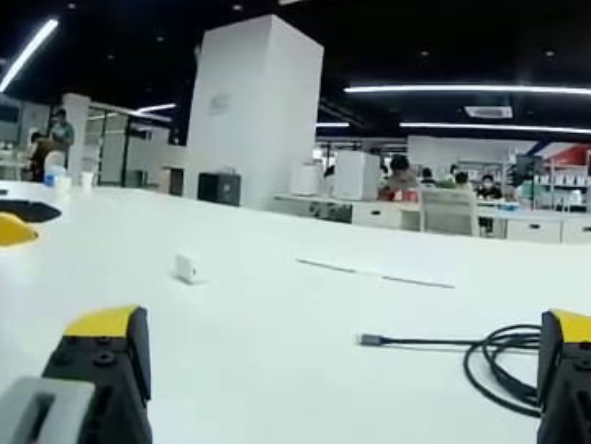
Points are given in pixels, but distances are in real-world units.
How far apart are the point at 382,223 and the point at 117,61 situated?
475.2cm

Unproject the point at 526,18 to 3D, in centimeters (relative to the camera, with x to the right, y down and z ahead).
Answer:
(229.2, -198.0, 244.1)

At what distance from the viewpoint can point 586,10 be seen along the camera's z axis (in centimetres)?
191.6

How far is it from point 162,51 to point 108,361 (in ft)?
16.937

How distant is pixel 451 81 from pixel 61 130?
6.281 metres

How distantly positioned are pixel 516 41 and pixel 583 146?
117.69 inches

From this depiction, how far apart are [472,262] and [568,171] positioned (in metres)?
5.812

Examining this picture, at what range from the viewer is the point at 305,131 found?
3.821 metres

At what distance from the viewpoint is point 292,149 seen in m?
3.666

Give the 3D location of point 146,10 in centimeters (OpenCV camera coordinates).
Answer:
(-183.8, -233.2, 320.3)

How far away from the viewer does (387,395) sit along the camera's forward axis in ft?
0.760

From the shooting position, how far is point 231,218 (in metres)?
1.192

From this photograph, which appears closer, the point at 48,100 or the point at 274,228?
the point at 274,228

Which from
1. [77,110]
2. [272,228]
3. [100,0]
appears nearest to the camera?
[272,228]

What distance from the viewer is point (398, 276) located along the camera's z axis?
579mm

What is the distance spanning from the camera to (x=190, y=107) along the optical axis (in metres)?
3.826

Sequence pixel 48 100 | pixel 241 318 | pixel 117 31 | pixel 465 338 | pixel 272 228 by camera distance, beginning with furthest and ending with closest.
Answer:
pixel 48 100
pixel 117 31
pixel 272 228
pixel 241 318
pixel 465 338

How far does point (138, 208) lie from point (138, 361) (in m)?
1.199

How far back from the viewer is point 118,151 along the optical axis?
5.532 m

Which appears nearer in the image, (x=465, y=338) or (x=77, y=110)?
(x=465, y=338)

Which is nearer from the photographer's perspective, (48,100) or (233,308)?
(233,308)

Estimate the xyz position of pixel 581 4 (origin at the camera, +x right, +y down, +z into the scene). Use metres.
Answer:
(2.610, -1.918, 1.861)

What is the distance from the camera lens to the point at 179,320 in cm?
34.5
